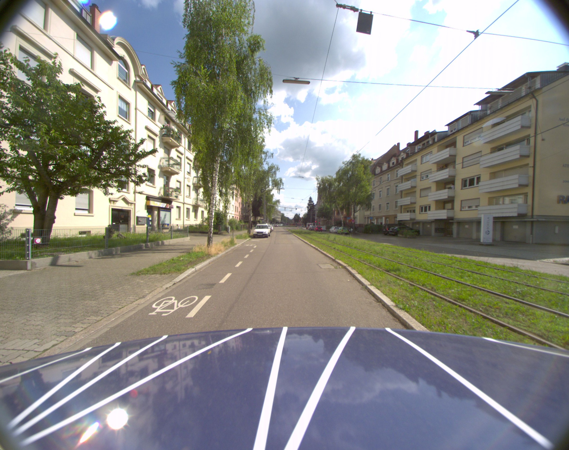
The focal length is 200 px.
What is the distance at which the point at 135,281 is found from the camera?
5.49 meters

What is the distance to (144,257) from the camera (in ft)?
28.2

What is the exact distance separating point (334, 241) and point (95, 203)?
732 inches

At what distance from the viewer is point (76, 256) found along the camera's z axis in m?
7.22

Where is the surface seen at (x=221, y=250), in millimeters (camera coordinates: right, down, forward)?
(-3446, 1253, 10775)

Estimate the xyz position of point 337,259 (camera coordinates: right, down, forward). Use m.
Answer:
(2.21, 1.38, 8.49)

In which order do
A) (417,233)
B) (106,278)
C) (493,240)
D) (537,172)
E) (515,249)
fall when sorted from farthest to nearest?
(417,233) > (493,240) > (537,172) > (515,249) > (106,278)

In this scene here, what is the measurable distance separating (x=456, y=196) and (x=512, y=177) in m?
7.48

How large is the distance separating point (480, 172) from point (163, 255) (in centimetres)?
3359

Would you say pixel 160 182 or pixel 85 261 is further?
pixel 160 182

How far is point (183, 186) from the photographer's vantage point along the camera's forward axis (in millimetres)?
26843

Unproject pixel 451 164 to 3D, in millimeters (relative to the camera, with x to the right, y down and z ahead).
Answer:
(24536, -9285, 29566)

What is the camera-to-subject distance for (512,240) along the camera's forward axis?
68.5 ft

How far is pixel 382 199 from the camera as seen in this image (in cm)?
4624

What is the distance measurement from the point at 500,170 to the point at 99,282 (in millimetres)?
33709

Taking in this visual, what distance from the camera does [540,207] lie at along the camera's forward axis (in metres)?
18.7

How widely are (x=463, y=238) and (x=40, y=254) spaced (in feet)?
120

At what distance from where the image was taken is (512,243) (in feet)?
64.1

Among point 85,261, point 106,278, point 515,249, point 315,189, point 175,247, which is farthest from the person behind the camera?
point 315,189

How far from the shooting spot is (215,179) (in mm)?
10194

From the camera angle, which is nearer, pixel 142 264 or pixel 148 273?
pixel 148 273

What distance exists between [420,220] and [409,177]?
8690 millimetres

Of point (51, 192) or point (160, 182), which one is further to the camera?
point (160, 182)
